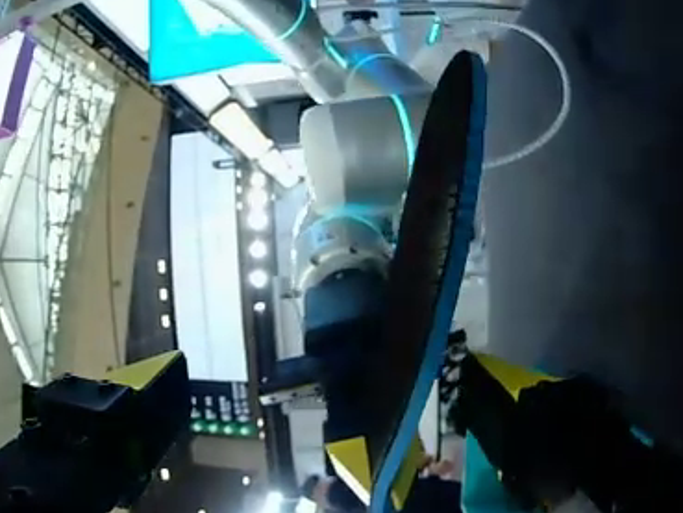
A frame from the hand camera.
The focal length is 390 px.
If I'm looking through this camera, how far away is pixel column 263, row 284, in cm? 644.8
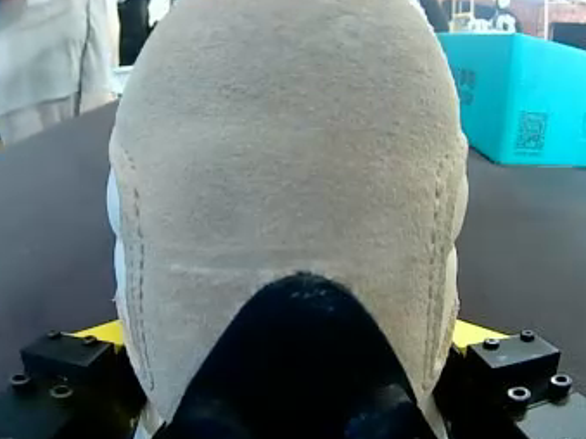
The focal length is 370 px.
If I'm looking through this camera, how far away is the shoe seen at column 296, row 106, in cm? 6.1
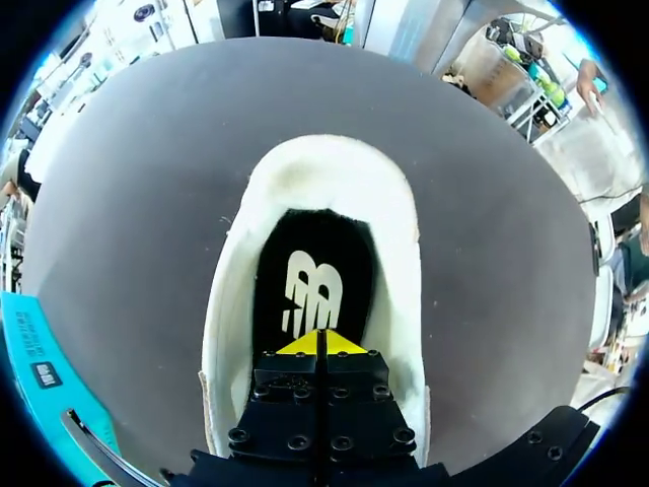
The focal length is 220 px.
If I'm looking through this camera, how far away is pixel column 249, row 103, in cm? 19.2
